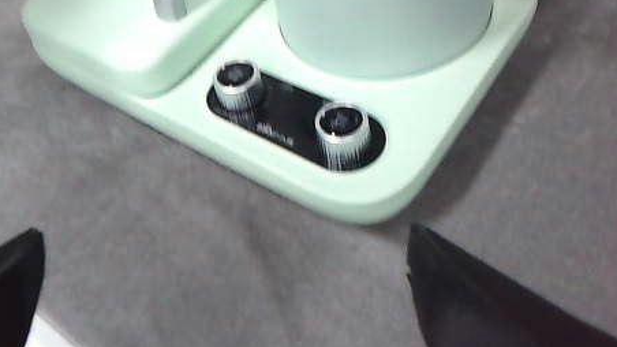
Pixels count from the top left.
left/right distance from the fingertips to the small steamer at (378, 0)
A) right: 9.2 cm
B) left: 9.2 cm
A
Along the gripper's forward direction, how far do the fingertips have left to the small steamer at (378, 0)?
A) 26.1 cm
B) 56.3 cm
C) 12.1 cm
A
